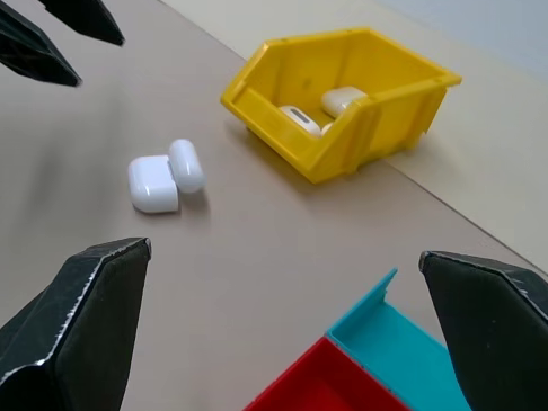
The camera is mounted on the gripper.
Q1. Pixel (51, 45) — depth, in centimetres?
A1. 22.0

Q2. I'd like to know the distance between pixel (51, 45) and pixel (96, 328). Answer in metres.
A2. 0.201

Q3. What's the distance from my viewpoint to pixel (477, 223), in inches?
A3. 14.2

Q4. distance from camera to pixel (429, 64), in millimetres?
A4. 405

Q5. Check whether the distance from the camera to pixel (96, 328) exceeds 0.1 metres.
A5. nope

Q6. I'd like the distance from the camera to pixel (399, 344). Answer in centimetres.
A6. 24.9

